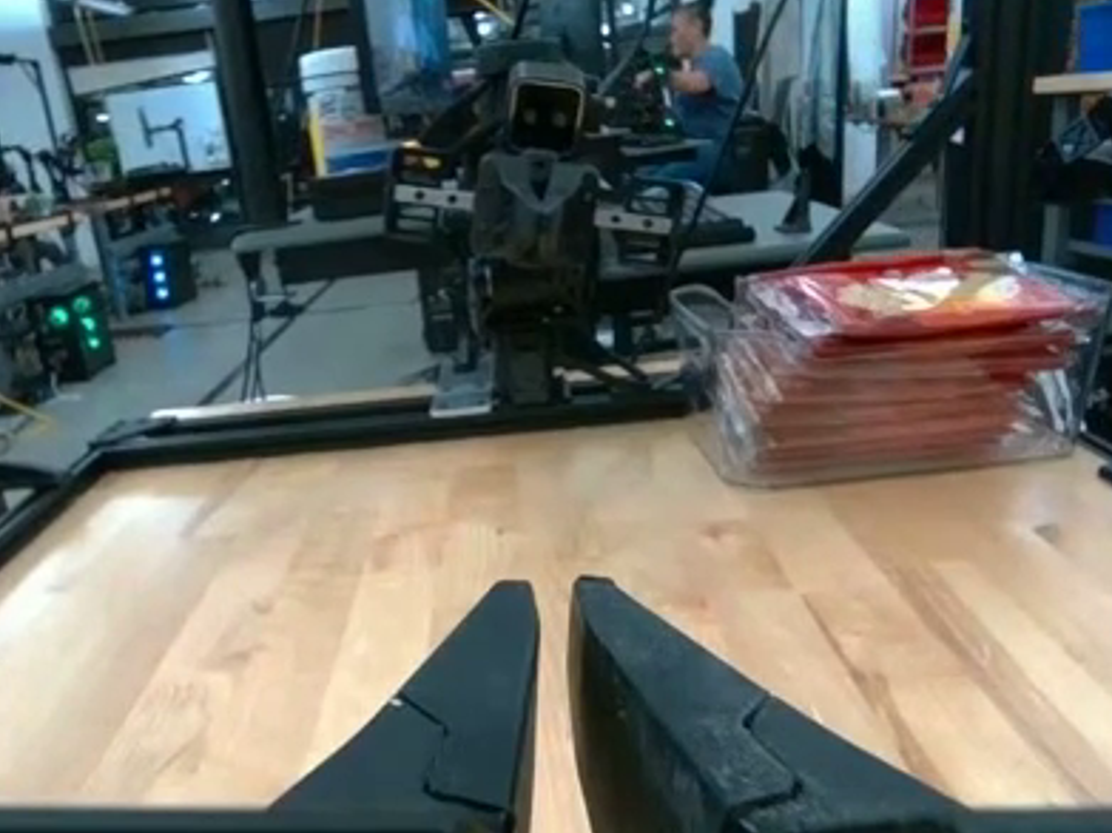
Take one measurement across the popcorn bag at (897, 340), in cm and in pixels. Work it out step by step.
Actual size ≈ 14.4 cm
Endpoints: (889, 260), (911, 469)
Apparent size = √((911 − 889)² + (469 − 260)²) = 210 px
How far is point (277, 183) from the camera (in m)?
1.13
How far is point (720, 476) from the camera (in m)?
0.62
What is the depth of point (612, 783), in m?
0.09
